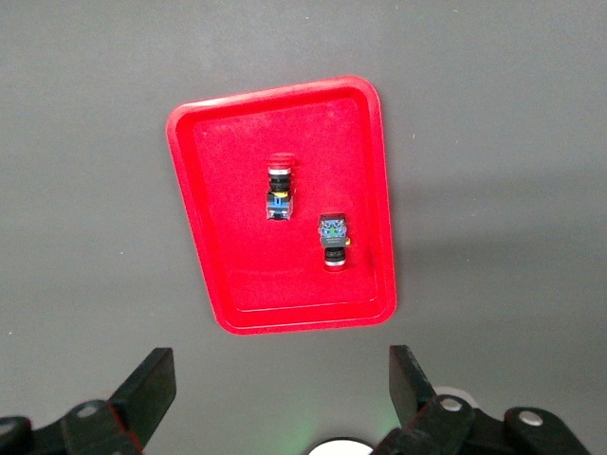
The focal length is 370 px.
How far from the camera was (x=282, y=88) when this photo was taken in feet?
1.446

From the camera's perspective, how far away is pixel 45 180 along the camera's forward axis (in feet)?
1.719

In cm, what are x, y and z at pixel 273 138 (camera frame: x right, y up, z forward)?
(-4.3, 12.0, 47.6)

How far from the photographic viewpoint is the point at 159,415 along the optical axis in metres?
0.137

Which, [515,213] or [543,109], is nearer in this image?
[543,109]

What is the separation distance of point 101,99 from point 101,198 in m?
0.137

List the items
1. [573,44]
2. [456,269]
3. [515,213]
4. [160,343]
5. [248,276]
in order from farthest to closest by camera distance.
1. [160,343]
2. [248,276]
3. [456,269]
4. [515,213]
5. [573,44]

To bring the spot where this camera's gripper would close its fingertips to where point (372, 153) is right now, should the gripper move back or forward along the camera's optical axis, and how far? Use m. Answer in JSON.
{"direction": "forward", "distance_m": 0.283}

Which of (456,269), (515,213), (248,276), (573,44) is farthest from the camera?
(248,276)

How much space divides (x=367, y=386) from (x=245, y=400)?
21.0cm

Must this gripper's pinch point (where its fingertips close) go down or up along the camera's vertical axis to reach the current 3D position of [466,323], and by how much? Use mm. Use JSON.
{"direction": "down", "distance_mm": 74}

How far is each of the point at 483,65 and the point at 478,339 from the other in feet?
1.243

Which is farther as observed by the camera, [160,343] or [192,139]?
[160,343]

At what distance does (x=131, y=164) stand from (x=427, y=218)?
41.1 cm

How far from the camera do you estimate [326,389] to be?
60.3 cm

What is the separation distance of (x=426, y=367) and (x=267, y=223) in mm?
333

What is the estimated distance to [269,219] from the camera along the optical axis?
0.514 metres

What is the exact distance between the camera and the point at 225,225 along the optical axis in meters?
0.522

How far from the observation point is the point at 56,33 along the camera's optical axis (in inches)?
17.97

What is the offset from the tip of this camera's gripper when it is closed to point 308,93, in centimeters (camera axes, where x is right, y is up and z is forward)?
(1.3, 22.8, 27.4)

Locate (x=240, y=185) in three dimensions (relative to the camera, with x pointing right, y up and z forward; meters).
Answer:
(-0.090, 0.063, 0.501)

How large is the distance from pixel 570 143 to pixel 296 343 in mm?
461

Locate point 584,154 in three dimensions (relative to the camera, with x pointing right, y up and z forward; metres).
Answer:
(0.342, 0.094, 0.447)

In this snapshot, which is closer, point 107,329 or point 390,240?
point 390,240

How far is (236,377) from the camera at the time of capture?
612mm

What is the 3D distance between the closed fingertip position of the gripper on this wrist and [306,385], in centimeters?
47.9

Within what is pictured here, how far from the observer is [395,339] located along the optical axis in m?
0.560
